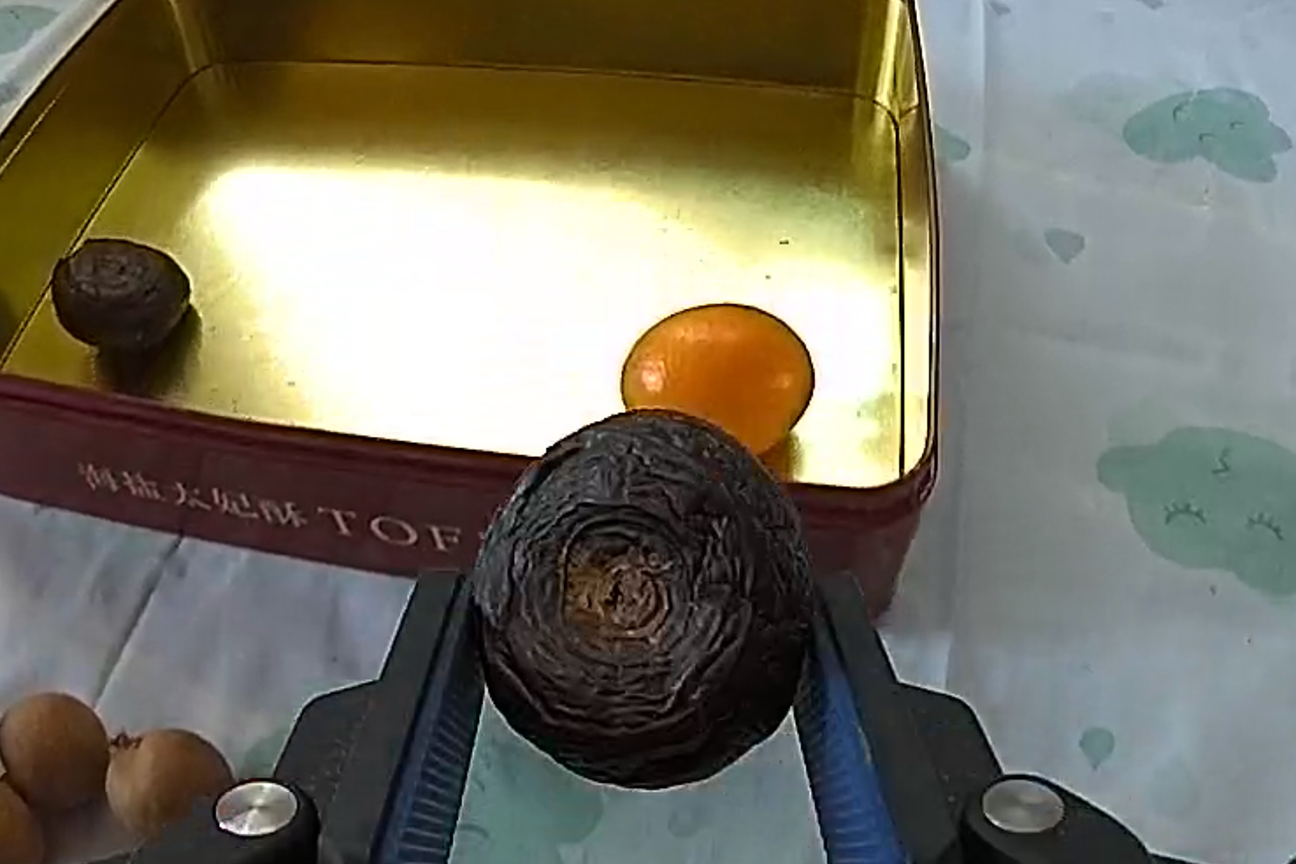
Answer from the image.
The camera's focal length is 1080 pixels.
From this photo, how wide is the wrinkly dark fruit seen at (643, 589)? Use inches. Digits only. Answer: 1.3
